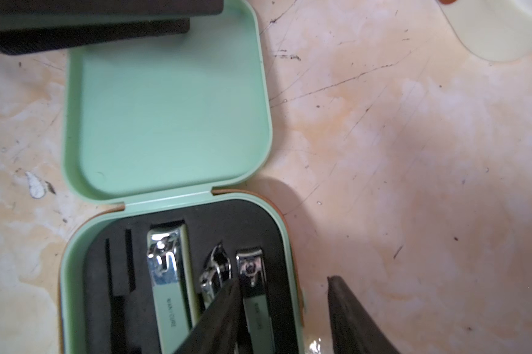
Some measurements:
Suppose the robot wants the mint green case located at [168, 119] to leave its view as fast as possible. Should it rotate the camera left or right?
right
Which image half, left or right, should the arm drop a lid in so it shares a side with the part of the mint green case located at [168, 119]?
left
